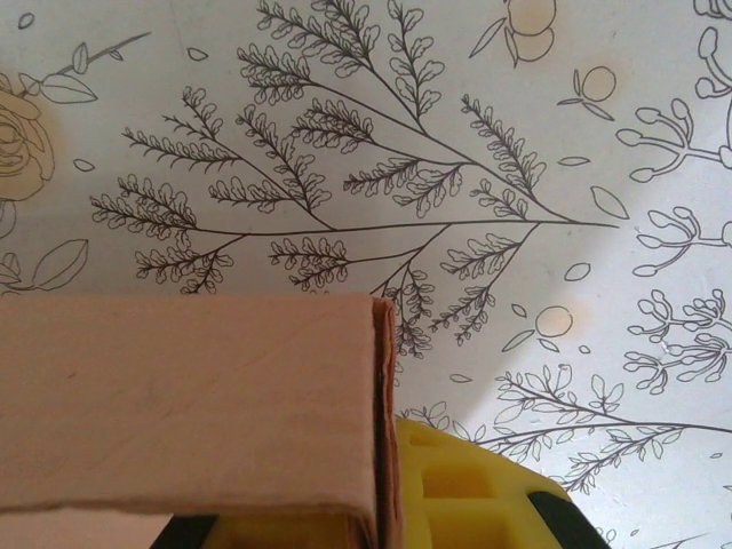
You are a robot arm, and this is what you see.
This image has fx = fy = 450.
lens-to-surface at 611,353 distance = 11.4 cm.
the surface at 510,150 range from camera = 9.7 cm.
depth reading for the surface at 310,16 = 9.0 cm.
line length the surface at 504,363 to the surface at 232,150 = 8.5 cm.
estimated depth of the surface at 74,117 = 9.9 cm.
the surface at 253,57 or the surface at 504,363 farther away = The surface at 504,363.
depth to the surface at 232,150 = 10.0 cm.
